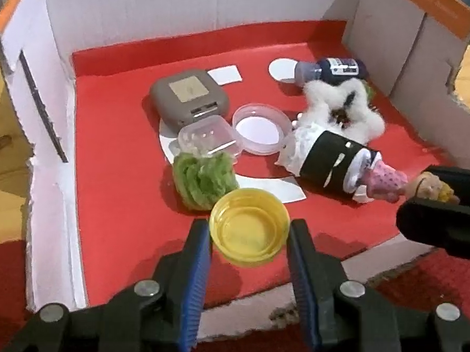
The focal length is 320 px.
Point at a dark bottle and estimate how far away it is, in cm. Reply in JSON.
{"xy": [335, 70], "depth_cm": 24.6}
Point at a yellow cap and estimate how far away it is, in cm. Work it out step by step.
Pixel: (249, 229)
Opposite edges: (249, 188), (249, 267)
Span in the image = 267 - 188 = 79 px
Physical span ≈ 3.1 cm
Depth = focal length · physical span / span in the image = 320 · 3.1 / 79 = 12.6 cm
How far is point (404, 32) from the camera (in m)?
0.239
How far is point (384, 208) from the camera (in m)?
0.192
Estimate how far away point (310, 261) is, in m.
0.092
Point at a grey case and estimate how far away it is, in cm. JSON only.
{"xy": [189, 96], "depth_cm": 21.7}
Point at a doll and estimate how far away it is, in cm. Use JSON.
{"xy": [432, 185], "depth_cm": 11.6}
